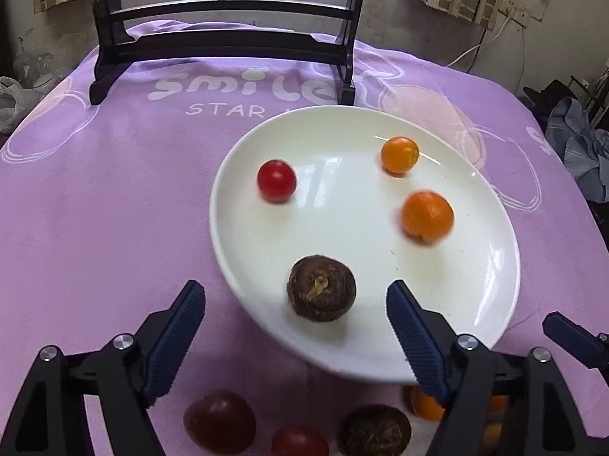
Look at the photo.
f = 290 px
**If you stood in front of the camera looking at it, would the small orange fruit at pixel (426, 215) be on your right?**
No.

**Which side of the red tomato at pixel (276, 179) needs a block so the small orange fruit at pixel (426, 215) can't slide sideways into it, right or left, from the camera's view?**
Right.

